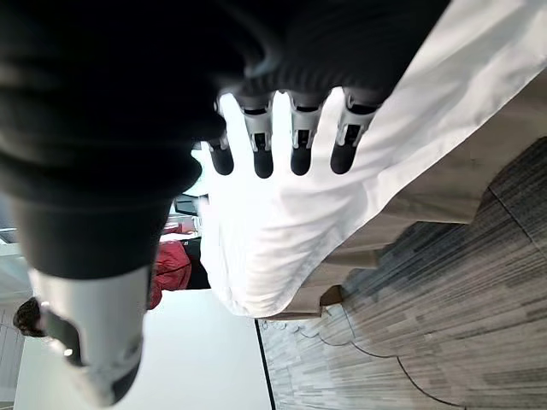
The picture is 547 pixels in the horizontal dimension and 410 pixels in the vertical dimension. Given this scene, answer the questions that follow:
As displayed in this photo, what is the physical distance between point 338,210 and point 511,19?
0.245m

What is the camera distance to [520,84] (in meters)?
0.198

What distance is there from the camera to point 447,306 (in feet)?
2.557

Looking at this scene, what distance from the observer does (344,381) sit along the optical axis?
1332 mm

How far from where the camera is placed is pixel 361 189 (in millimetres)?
345

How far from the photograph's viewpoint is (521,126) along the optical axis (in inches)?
13.90

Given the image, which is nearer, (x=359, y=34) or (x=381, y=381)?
(x=359, y=34)

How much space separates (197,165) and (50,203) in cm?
3.6

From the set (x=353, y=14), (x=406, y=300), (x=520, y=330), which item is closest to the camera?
(x=353, y=14)

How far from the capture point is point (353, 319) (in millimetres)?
1197

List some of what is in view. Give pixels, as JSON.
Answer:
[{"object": "grey wooden floor", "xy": [462, 316]}, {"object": "tan bed skirt", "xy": [426, 205]}]

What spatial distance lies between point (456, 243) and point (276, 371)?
200.0cm

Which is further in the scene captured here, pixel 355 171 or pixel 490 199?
pixel 490 199

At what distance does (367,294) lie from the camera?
3.567ft

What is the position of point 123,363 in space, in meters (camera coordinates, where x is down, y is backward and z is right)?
(0.054, -0.102, -0.051)

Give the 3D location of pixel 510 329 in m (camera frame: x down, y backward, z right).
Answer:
(0.263, -0.635, 0.594)

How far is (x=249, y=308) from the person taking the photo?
0.864 meters

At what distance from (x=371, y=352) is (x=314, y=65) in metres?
1.258
